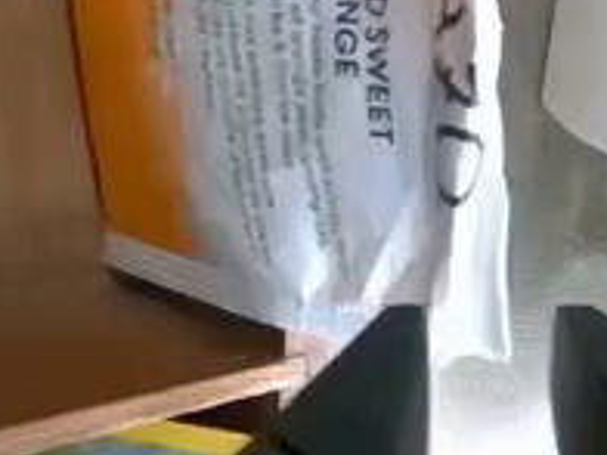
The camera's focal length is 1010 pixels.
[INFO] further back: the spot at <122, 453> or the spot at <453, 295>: spot at <122, 453>
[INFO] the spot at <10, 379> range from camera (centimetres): 12.9
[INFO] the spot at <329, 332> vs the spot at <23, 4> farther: spot at <23, 4>
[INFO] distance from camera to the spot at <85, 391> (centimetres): 12.7
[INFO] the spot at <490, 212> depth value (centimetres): 11.4
